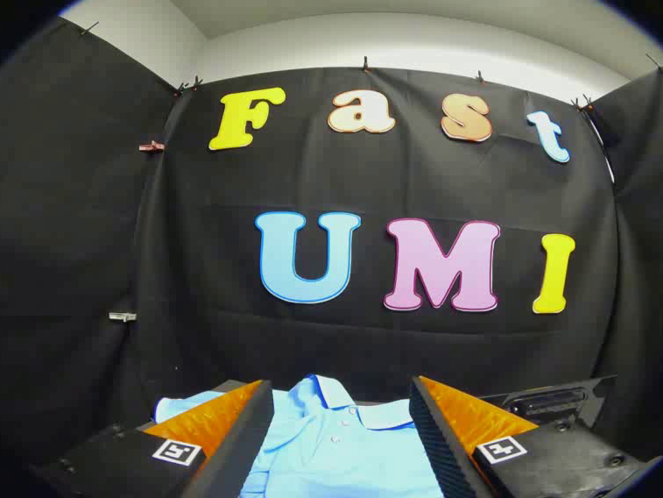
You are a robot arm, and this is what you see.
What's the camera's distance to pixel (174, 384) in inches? 35.2 inches
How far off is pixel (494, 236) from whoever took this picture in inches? 31.7 inches
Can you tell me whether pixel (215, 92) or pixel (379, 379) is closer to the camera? Pixel (379, 379)
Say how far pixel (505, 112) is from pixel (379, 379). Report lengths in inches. 49.1 inches
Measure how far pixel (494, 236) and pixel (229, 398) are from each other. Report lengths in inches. 35.9 inches
